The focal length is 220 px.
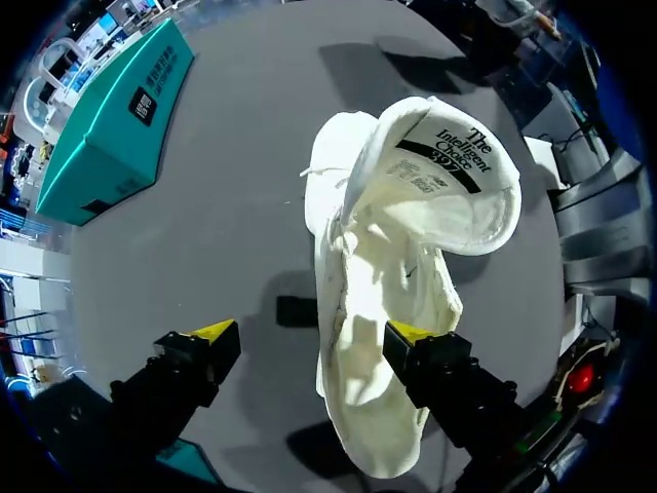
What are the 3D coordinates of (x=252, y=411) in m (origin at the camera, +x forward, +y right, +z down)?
(0.187, -0.078, 0.192)

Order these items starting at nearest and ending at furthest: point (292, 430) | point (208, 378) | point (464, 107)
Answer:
point (208, 378) < point (292, 430) < point (464, 107)

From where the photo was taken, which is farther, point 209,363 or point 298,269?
point 298,269

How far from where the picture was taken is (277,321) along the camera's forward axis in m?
0.20

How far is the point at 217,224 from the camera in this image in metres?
0.22

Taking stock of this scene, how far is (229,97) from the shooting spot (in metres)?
0.26

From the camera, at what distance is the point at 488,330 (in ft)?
0.60

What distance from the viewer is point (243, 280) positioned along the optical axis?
21.2cm

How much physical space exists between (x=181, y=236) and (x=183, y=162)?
0.11 metres

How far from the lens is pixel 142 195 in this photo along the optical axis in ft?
0.80

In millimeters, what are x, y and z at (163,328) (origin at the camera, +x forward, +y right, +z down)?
(209, -198, 106)

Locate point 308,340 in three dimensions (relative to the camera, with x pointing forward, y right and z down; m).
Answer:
(0.199, -0.011, 0.094)

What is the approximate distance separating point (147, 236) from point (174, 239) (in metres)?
0.06

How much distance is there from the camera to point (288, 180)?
0.23 metres

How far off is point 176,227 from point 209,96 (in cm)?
22.8

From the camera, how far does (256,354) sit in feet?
0.65

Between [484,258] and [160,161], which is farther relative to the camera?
[160,161]

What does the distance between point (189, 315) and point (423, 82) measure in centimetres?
46.2

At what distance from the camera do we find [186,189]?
23.6 cm

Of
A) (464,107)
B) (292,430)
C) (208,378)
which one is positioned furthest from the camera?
(464,107)

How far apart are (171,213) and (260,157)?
0.445 ft

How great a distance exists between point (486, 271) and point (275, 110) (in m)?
0.33

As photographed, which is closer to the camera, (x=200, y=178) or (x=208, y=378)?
(x=208, y=378)
